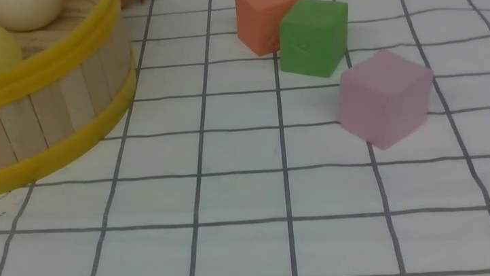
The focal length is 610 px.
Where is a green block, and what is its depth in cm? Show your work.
Position in the image: (315, 20)
Endpoints: (311, 75), (315, 0)
Size in pixels = √((315 − 311)² + (75 − 0)²) = 75 px
Real size ≈ 4.7 cm
Distance = focal length × real size / size in pixels = 610 × 4.7 / 75 = 38.2 cm
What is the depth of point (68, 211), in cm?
33.6
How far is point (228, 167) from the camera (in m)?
0.342
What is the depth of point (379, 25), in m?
0.436
